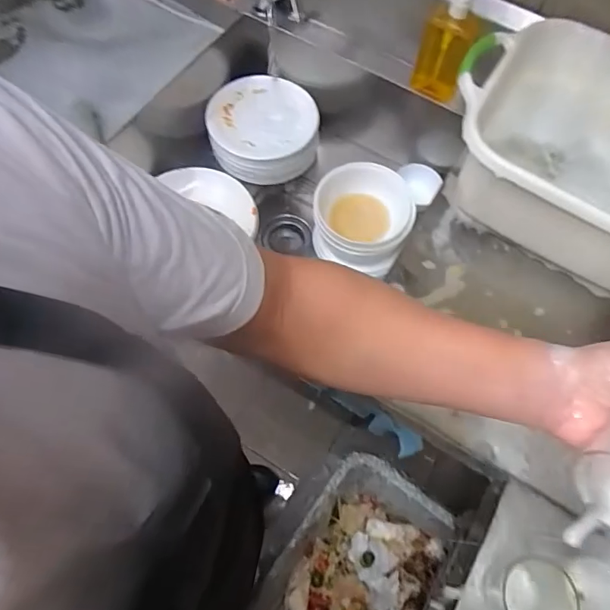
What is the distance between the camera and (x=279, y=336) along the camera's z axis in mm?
368

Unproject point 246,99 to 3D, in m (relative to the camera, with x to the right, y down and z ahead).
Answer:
(-0.127, -0.452, 1.020)

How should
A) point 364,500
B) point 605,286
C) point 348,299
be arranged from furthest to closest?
1. point 364,500
2. point 605,286
3. point 348,299

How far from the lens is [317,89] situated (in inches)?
41.91

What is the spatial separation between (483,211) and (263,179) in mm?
487

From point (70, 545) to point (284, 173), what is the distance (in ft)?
2.869

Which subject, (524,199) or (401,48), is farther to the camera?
(401,48)

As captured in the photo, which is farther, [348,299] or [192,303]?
[348,299]

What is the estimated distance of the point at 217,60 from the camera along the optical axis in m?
1.050

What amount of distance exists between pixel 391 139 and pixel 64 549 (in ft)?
3.445

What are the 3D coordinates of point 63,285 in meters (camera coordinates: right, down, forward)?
(-0.110, -0.009, 0.214)

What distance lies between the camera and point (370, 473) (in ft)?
2.798

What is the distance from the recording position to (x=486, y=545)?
22.50 inches

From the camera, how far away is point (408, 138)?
3.465ft

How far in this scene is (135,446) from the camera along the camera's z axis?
24.4 centimetres

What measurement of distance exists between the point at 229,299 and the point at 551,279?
63.2 centimetres

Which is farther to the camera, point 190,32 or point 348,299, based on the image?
point 190,32

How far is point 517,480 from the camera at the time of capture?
0.602 meters

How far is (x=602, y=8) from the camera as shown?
0.701 metres

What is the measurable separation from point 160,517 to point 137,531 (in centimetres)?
2.5

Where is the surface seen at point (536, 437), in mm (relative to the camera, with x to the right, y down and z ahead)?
(313, 179, 611)

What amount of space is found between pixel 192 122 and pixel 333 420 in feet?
3.058

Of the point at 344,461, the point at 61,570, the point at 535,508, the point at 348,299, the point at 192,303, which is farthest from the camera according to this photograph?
the point at 344,461
